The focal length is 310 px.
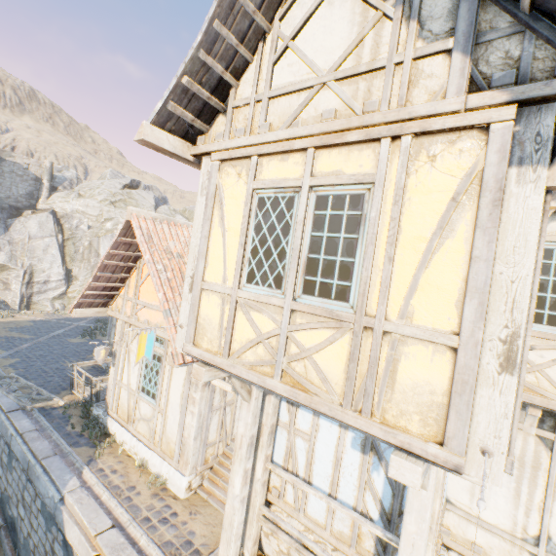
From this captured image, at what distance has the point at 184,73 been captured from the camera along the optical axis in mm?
3903

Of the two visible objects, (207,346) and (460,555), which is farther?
(460,555)

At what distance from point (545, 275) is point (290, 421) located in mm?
4816

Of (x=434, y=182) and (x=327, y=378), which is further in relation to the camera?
(x=327, y=378)

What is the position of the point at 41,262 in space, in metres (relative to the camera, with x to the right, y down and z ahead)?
(-26.79, -1.79, 34.36)

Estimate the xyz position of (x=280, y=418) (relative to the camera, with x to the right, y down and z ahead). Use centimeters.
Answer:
(5, 272, 615)

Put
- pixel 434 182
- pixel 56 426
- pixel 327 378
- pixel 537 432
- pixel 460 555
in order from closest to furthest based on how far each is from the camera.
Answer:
pixel 434 182 → pixel 327 378 → pixel 537 432 → pixel 460 555 → pixel 56 426

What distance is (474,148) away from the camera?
2.71 meters

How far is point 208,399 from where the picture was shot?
7.39 m

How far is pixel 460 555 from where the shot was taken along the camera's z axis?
5.63 meters

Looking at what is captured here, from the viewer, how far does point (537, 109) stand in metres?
2.49

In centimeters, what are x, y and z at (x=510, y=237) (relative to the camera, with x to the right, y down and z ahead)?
(185, -33, 254)

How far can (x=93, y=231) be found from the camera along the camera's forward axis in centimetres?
3773

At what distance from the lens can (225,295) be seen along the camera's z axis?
425 cm

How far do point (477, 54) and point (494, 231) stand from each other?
157 cm

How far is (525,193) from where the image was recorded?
2.50 metres

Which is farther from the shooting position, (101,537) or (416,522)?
(101,537)

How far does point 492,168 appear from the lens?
2588 mm

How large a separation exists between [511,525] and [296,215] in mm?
6190

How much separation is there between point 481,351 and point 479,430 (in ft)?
2.07

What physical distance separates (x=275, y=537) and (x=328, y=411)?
4494 mm

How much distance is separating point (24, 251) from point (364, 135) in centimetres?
4241

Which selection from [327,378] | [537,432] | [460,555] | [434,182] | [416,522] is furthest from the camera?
[460,555]
